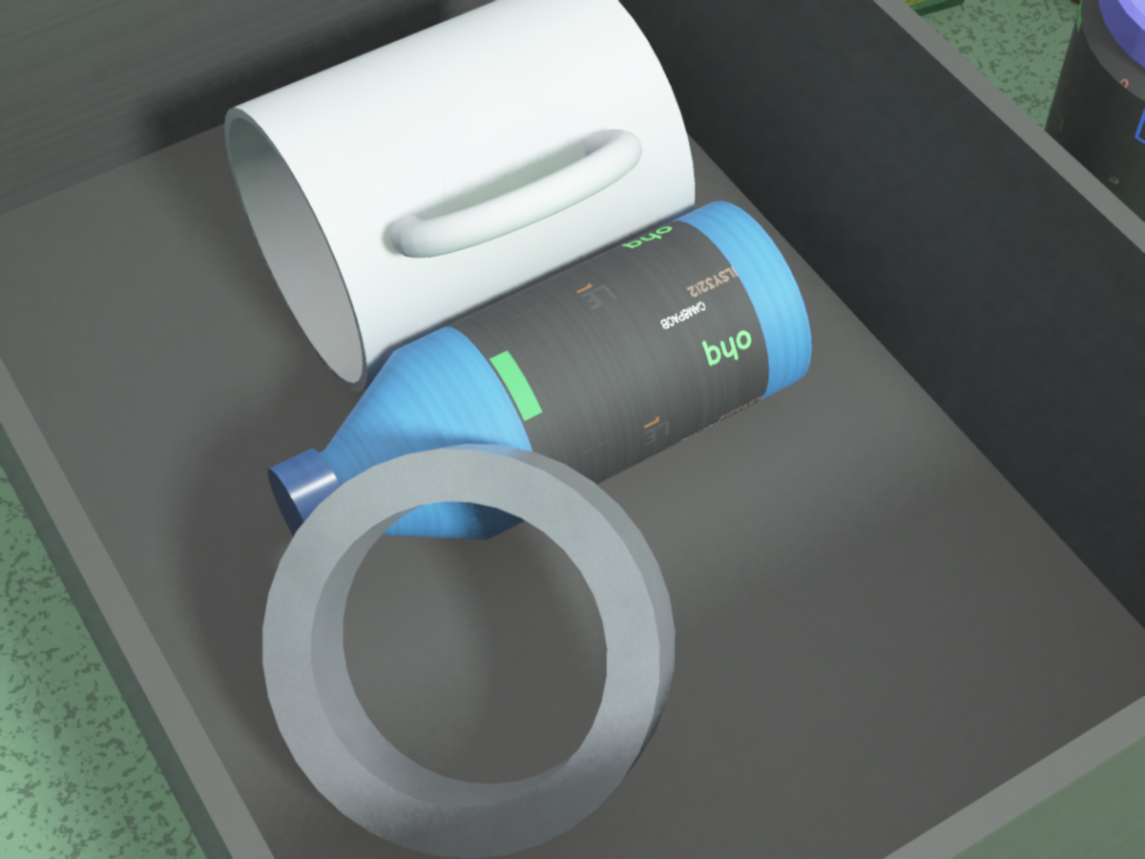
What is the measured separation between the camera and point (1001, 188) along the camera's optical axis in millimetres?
475

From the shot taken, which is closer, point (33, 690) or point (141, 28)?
point (33, 690)

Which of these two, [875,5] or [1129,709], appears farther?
[875,5]

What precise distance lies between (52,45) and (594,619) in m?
0.249

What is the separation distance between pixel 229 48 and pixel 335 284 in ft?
0.313

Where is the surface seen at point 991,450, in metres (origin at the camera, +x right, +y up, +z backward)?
(0.125, -0.006, -0.537)

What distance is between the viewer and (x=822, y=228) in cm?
56.9

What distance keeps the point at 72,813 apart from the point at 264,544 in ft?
0.306

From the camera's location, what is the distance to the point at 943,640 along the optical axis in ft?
1.657

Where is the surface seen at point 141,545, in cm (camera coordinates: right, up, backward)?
(-12.5, -3.4, -52.5)

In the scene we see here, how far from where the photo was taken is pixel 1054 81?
25.30 inches

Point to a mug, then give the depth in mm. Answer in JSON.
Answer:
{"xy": [449, 154], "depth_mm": 500}

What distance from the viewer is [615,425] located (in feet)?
1.633

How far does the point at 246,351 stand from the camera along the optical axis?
567mm

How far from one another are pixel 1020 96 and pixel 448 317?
0.802 feet

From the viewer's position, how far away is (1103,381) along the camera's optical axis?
472 mm

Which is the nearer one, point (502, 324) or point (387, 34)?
point (502, 324)

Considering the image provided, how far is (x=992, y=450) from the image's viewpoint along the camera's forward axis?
0.537m
